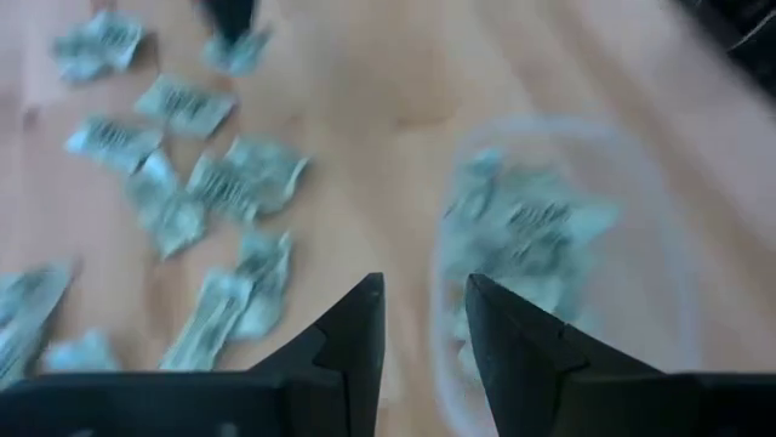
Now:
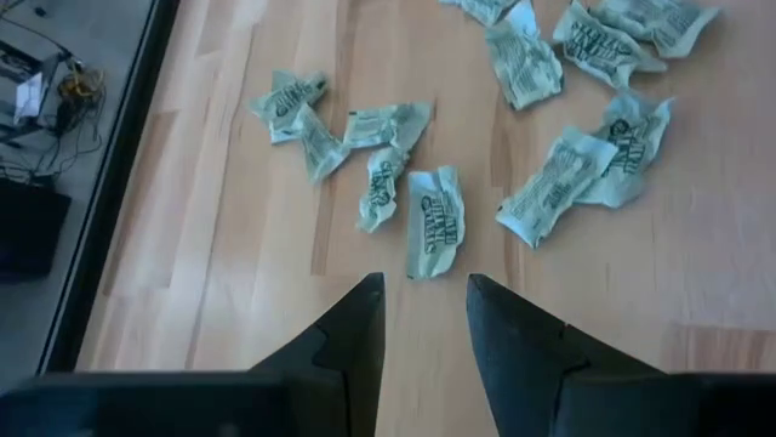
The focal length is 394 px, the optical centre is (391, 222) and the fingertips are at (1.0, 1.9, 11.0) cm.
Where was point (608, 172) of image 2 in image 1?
[249, 306]
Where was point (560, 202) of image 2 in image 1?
[214, 343]
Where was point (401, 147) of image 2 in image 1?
[33, 319]
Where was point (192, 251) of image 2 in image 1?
out of view
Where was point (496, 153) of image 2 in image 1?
[151, 302]
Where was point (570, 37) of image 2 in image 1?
[202, 185]
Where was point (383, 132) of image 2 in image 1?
[5, 309]
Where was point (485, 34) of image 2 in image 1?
[125, 184]
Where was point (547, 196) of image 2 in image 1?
[199, 341]
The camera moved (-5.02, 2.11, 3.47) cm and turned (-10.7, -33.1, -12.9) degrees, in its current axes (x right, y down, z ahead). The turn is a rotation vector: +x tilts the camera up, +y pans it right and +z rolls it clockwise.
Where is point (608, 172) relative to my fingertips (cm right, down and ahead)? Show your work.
Same point in image 1: (249, 306)
Lens distortion: small
Without the rotation = (249, 306) rotated by (10.7, 33.1, 12.9) degrees = (477, 222)
Parallax in x = 477 − 608 = -131 px
Pixels from centre = 477 − 391 = 86 px
Depth = (focal length × move right − pixels from centre × move ahead) ÷ parallax = (394 × (-5.02) − 86 × 3.47) ÷ (-131) = (-1977.88 − 298.42) ÷ (-131) = -2276.3 ÷ (-131) = 17.4 cm
Right of the camera = (x − centre x) × depth ÷ focal length = (608 − 391) × 17.4 ÷ 394 = 9.6 cm
Down from the camera = (y − centre y) × depth ÷ focal length = (172 − 222) × 17.4 ÷ 394 = -2.2 cm
Offset = (right, down, depth) − fingertips = (9.6, -2.2, 17.4) − (1.0, 1.9, 11.0) = (8.6, -4.1, 6.4) cm
Is that point where the fingertips would close? no
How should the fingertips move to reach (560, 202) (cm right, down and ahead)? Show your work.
Same point in image 1: (214, 343)
Lens distortion: small
Without the rotation = (214, 343) rotated by (10.7, 33.1, 12.9) degrees = (441, 245)
Parallax in x = 441 − 560 = -119 px
Pixels from centre = 441 − 391 = 50 px
Depth = (focal length × move right − pixels from centre × move ahead) ÷ parallax = (394 × (-5.02) − 50 × 3.47) ÷ (-119) = (-1977.88 − 173.5) ÷ (-119) = -2151.38 ÷ (-119) = 18.1 cm
Right of the camera = (x − centre x) × depth ÷ focal length = (560 − 391) × 18.1 ÷ 394 = 7.8 cm
Down from the camera = (y − centre y) × depth ÷ focal length = (202 − 222) × 18.1 ÷ 394 = -0.9 cm
Offset = (right, down, depth) − fingertips = (7.8, -0.9, 18.1) − (1.0, 1.9, 11.0) = (6.8, -2.8, 7.1) cm
Is that point where the fingertips would close? no
